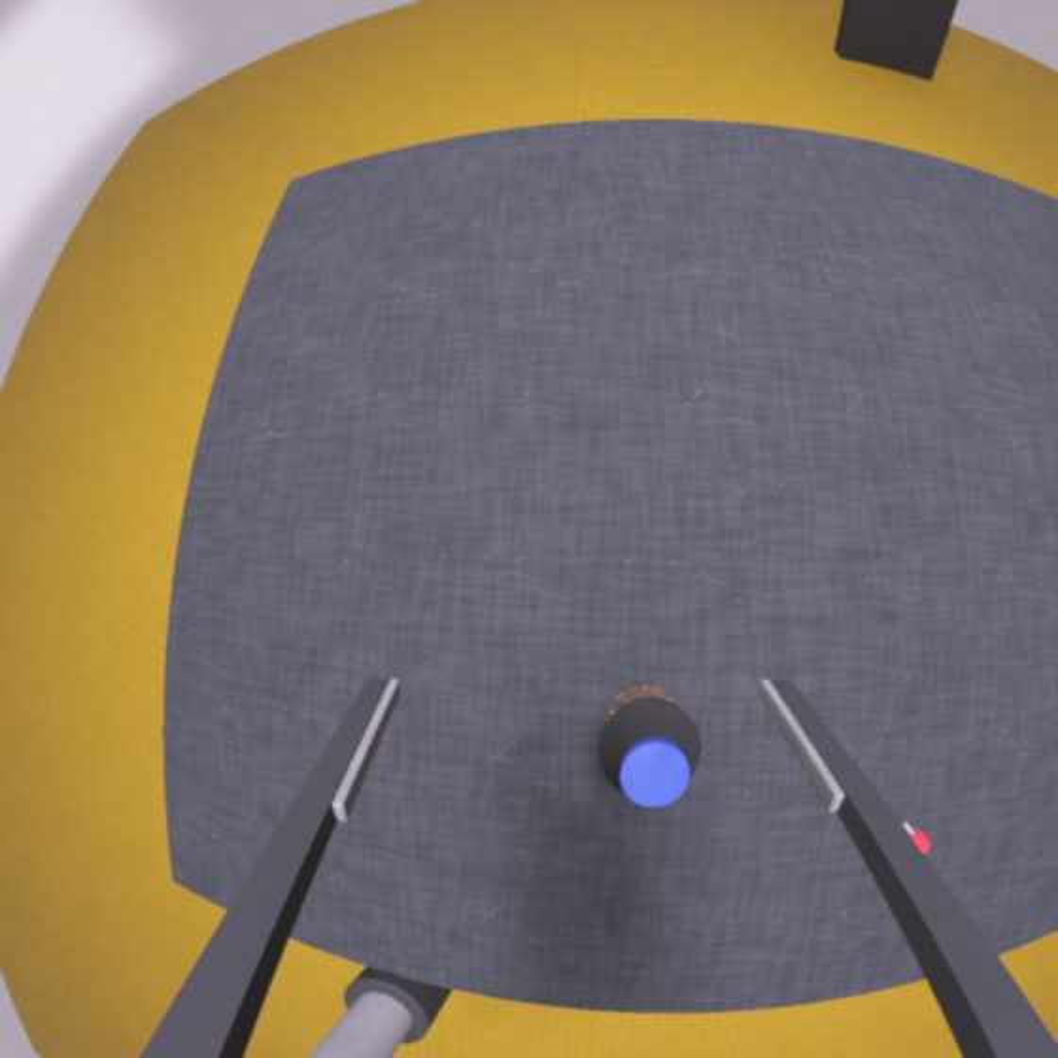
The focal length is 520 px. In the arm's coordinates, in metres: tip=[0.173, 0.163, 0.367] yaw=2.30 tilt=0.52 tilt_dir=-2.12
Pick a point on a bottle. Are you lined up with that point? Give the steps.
Bottle: pixel (654, 758)
Spot straight below the gripper: (614, 655)
Error right in the picture ~ 0.023 m
Error up in the picture ~ -0.041 m
Picture right, in the arm's axes = (cos(yaw), sin(yaw)) = (cos(2.30), sin(2.30)) = (-0.666, 0.746)
Picture up, in the arm's axes = (-sin(yaw), cos(yaw)) = (-0.746, -0.666)
Move = error right * picture right + error up * picture up = 0.023 * (-0.666, 0.746) + (-0.041) * (-0.746, -0.666) = (0.015, 0.044) m
New position = tip + move = (0.173, 0.163) + (0.015, 0.044) = (0.188, 0.207) m
Distance to move = sqrt(0.015**2 + 0.044**2) = 0.046 m
Lined up (within 0.02 m)? 0.046 >= 0.02, so no
